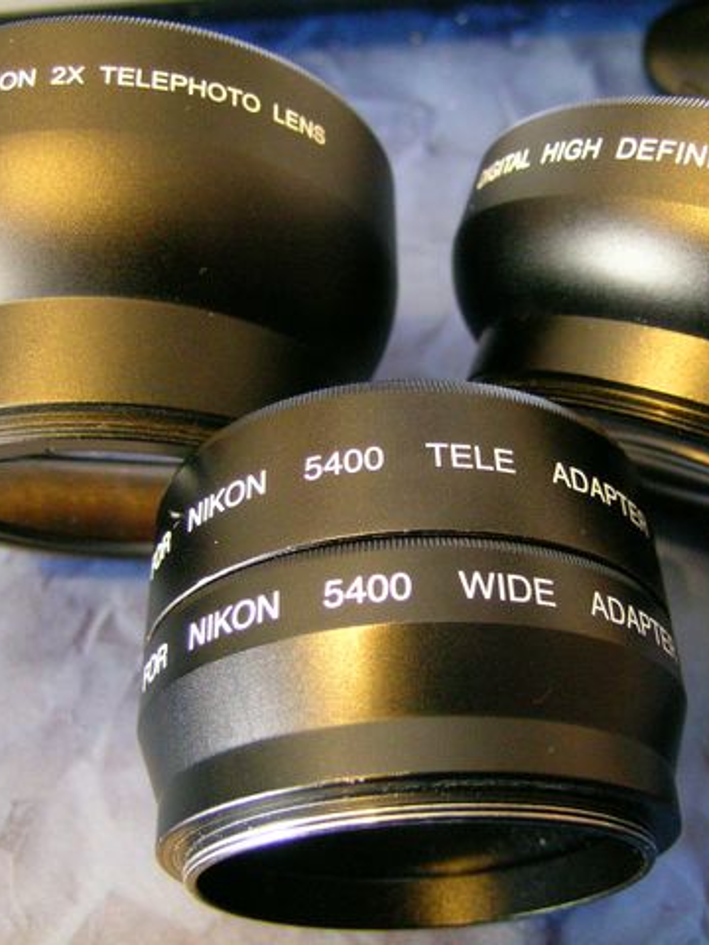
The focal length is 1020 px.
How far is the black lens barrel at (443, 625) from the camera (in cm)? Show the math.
Endpoints: (140, 683), (684, 683)
Actual span ≈ 6.1 cm
Apparent span = 684 − 140 = 544 px
Distance from the camera = focal length × actual span / apparent span = 1020 × 6.1 / 544 = 11.4 cm
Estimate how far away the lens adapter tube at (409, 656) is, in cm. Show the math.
Endpoints: (140, 683), (684, 683)
Actual span ≈ 6.1 cm
Apparent span = 684 − 140 = 544 px
Distance from the camera = focal length × actual span / apparent span = 1020 × 6.1 / 544 = 11.4 cm
